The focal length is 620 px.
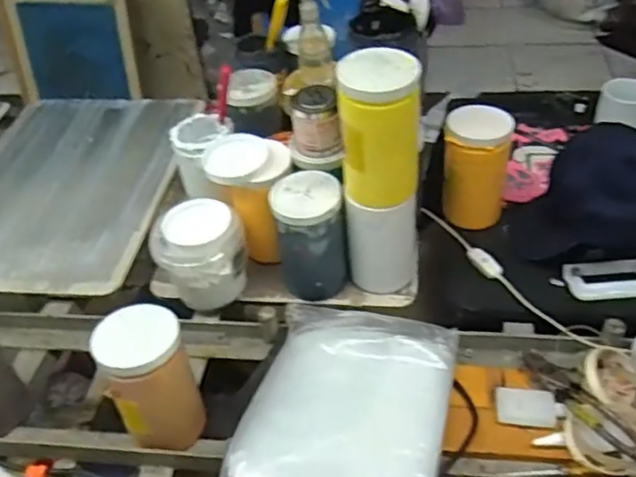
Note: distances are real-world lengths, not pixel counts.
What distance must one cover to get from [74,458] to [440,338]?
48.4 centimetres

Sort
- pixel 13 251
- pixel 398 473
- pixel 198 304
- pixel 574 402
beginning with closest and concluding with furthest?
pixel 398 473, pixel 574 402, pixel 198 304, pixel 13 251

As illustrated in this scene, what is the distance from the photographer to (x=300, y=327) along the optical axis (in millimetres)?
843

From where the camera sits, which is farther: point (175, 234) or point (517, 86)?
point (517, 86)

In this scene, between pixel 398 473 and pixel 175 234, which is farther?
pixel 175 234

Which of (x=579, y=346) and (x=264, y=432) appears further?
(x=579, y=346)

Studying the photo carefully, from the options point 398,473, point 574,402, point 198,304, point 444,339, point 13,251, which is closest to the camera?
point 398,473

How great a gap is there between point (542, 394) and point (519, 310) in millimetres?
149

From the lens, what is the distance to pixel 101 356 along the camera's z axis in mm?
673

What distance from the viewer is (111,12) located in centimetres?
228.4

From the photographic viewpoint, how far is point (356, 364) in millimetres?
773

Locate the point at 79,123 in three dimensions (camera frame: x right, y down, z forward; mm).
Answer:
(-505, -244, 1335)

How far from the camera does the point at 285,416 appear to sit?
0.724 metres

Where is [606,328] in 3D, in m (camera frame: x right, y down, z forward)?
(0.370, 0.116, 0.789)

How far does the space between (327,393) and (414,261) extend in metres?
0.264

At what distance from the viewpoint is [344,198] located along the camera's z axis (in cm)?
82.3

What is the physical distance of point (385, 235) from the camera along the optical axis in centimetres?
82.5

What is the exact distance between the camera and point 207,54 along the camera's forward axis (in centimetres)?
261.4

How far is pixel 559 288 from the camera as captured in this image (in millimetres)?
887

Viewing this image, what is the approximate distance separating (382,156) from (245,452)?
380 mm

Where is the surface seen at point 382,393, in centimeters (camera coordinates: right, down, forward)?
(7.6, 18.5, 73.9)

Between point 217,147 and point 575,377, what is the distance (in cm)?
57.8

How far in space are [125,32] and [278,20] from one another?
1441 mm
